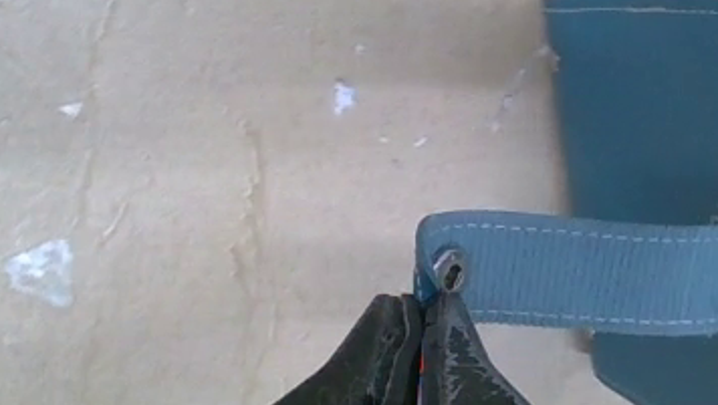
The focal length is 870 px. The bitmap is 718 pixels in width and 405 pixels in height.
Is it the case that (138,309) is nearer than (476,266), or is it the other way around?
(476,266)

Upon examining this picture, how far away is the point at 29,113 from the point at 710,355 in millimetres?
164

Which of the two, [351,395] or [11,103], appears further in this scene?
[11,103]

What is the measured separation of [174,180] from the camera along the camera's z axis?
0.722ft

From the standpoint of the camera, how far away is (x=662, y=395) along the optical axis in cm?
19.8

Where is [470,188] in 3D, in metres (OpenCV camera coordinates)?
(0.030, -0.004, 0.226)

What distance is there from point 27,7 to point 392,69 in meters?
0.09

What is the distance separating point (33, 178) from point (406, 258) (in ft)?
0.30

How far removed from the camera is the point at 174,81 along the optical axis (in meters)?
0.21

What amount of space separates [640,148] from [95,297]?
0.454 feet

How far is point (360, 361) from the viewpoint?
0.11 meters

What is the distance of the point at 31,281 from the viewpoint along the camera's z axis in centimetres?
22.5

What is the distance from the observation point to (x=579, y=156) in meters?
0.21

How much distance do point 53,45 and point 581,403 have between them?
169 millimetres

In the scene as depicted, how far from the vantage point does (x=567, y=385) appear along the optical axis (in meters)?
0.24

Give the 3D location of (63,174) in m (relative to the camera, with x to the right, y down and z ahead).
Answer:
(-0.070, -0.007, 0.218)

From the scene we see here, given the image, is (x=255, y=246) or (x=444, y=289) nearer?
(x=444, y=289)

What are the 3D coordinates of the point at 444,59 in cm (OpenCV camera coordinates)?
(2.2, -3.6, 21.6)

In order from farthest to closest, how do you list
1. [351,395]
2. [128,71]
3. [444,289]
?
1. [128,71]
2. [444,289]
3. [351,395]

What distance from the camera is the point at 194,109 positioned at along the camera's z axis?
21.5cm

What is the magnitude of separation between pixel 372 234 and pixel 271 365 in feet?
0.15

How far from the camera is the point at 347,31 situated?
0.21m

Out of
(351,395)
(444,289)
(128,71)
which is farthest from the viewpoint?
(128,71)
